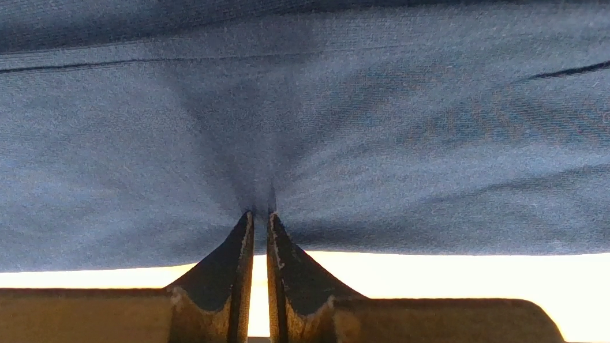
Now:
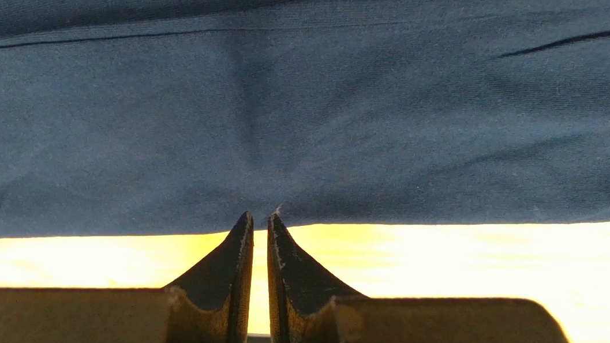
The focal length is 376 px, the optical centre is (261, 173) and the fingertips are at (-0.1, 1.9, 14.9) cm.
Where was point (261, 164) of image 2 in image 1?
[230, 196]
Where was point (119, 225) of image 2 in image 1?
[72, 260]
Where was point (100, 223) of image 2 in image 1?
[49, 259]
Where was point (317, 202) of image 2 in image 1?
[300, 228]
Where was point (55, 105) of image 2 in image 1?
out of view
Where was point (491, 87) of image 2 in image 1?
[517, 115]
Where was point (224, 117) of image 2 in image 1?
[178, 150]
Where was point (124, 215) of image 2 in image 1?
[77, 250]
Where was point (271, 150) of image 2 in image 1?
[241, 183]
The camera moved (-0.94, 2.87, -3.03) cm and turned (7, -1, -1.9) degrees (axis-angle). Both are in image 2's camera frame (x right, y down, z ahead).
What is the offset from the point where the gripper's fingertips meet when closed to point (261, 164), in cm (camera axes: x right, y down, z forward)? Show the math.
In image 1: (230, 196)
Lens distortion: small
Without the rotation = (230, 196) rotated by (-7, 1, 1.9) degrees = (235, 242)
Shift in y = 242 - 164 = 78 px
Pixels from centre = 242 - 173 = 69 px
Depth = (focal length * move down - pixels from centre * move ahead) / shift = (376 * 2.87 - 69 * (-3.03)) / 78 = (1079.12 - (-209.07)) / 78 = 1288.19 / 78 = 16.5 cm
Right of the camera = (x - centre x) * depth / focal length = (261 - 261) * 16.5 / 376 = 0.0 cm
Down from the camera = (y - centre y) * depth / focal length = (164 - 173) * 16.5 / 376 = -0.4 cm
Offset = (right, down, depth) - fingertips = (0.0, -0.4, 16.5) - (-0.1, 1.9, 14.9) = (0.1, -2.3, 1.6) cm
Between the fingers? no
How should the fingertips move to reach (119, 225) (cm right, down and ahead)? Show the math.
In image 1: (72, 260)
Lens distortion: small
Without the rotation = (72, 260) rotated by (-7, 1, 1.9) degrees = (70, 303)
Shift in y = 303 - 225 = 78 px
Pixels from centre = 303 - 173 = 130 px
Depth = (focal length * move down - pixels from centre * move ahead) / shift = (376 * 2.87 - 130 * (-3.03)) / 78 = (1079.12 - (-393.9)) / 78 = 1473.02 / 78 = 18.9 cm
Right of the camera = (x - centre x) * depth / focal length = (119 - 261) * 18.9 / 376 = -7.1 cm
Down from the camera = (y - centre y) * depth / focal length = (225 - 173) * 18.9 / 376 = 2.6 cm
Offset = (right, down, depth) - fingertips = (-7.1, 2.6, 18.9) - (-0.1, 1.9, 14.9) = (-7.0, 0.7, 4.0) cm
Between the fingers? no
